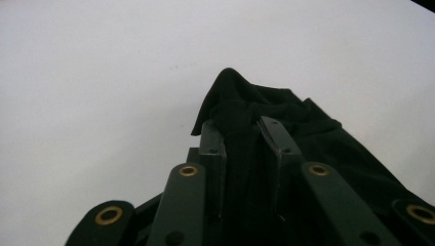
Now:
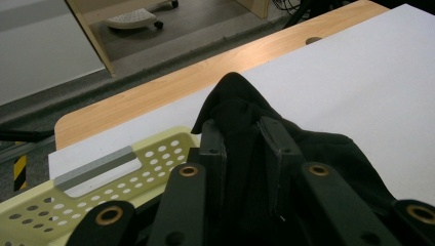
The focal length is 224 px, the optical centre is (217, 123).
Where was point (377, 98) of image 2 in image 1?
[265, 36]
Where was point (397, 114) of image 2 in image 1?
[285, 55]
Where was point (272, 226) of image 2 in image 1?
on the gripper
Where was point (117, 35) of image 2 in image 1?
out of view
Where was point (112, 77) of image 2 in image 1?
out of view
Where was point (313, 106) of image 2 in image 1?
[176, 37]
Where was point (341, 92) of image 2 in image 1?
[221, 25]
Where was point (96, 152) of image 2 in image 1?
out of view
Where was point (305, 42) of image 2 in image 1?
out of view
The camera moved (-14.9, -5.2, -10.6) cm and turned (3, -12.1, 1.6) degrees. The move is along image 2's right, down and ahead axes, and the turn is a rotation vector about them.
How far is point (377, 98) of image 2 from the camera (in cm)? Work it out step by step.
Same point in image 1: (265, 36)
Lens distortion: small
Corrected for the turn = (265, 36) rotated by (-3, 12.1, -1.6) degrees = (314, 42)
Shift in x = 314 - 377 = -63 px
Pixels from centre = 314 - 217 = 97 px
Depth = (focal length × move right - pixels from centre × move ahead) / shift = (224 × (-14.9) - 97 × (-10.6)) / (-63) = (-3337.6 - (-1028.2)) / (-63) = -2309.4 / (-63) = 36.7 cm
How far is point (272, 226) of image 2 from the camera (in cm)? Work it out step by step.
Same point in image 1: it moves with the camera, so can't triangulate
Estimated depth ≈ 8.0 cm
